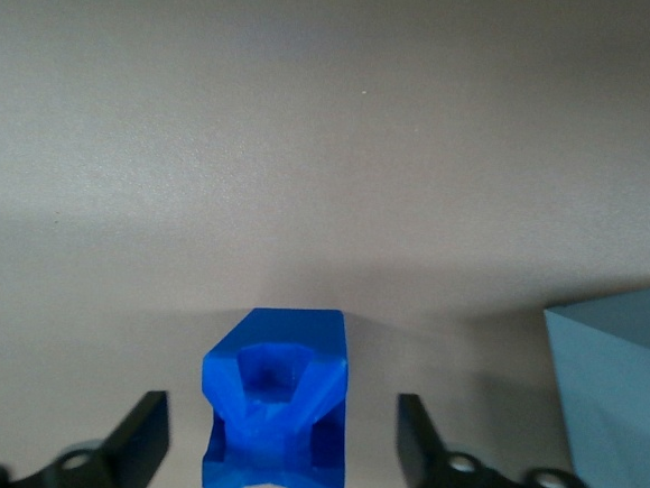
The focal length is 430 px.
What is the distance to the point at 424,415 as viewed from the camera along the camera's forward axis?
0.127 meters

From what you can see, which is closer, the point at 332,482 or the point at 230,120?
the point at 332,482

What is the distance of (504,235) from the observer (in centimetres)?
21.0

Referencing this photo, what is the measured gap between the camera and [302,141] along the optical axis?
0.693 ft

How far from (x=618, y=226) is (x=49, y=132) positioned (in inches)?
11.17

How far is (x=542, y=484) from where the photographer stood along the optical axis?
0.309 feet

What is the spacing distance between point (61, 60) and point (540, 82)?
236 mm

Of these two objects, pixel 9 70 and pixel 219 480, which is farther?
pixel 9 70

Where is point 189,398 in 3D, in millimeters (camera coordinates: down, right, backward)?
(79, -69, -216)

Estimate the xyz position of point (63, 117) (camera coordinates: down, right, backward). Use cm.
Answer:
(-6.4, -13.2, -21.4)

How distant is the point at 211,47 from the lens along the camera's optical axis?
0.692 feet

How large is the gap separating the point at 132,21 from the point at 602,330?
252mm

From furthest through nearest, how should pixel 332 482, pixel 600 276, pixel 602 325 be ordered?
pixel 600 276
pixel 602 325
pixel 332 482

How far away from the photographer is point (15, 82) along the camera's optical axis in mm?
214

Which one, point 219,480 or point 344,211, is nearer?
point 219,480

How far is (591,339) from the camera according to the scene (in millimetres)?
173

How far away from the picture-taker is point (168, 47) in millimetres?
211

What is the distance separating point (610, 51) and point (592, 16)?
19 millimetres

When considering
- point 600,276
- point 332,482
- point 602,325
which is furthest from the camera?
point 600,276

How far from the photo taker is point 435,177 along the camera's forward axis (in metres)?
0.210

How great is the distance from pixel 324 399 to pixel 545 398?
13.8 centimetres

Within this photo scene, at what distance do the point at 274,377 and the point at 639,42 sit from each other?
225 millimetres

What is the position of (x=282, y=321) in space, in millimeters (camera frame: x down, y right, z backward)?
(33, -18, -185)
